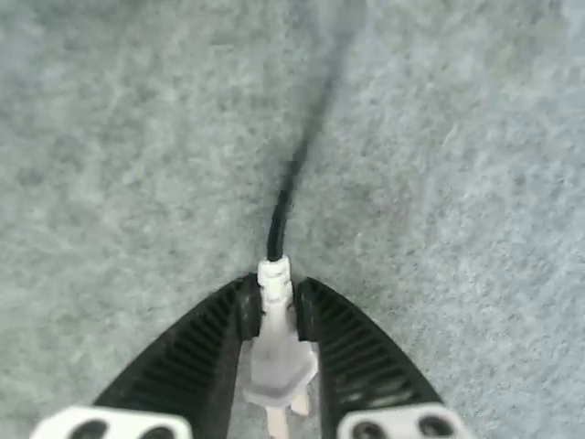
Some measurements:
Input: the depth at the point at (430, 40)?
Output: 10.3 centimeters
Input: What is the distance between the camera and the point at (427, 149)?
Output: 11.5 centimeters
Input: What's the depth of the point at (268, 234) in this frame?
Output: 11.1 centimeters
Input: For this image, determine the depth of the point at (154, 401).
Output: 7.9 centimeters
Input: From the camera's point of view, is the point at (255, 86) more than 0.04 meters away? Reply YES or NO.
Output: YES
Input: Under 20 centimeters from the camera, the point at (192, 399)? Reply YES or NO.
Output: YES
